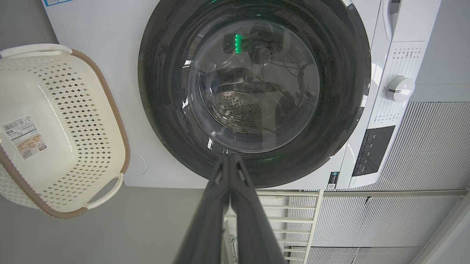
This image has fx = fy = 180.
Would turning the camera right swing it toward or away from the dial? toward
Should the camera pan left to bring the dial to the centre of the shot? no
